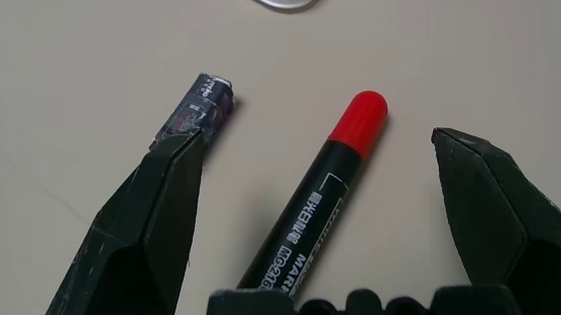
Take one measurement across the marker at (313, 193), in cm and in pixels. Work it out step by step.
Physical size ~ 1.8 cm
Edges: (299, 184), (339, 209)
Size in pixels = sqrt((339 - 299)**2 + (209 - 184)**2) = 47 px
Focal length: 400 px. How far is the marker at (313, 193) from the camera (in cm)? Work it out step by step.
Distance from the camera = focal length * physical size / size in pixels = 400 * 1.8 / 47 = 15.3 cm
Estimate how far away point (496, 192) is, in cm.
8.5
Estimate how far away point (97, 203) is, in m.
0.159
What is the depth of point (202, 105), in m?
0.168
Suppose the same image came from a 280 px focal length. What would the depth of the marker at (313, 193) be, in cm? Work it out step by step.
Distance from the camera = focal length * physical size / size in pixels = 280 * 1.8 / 47 = 10.7 cm
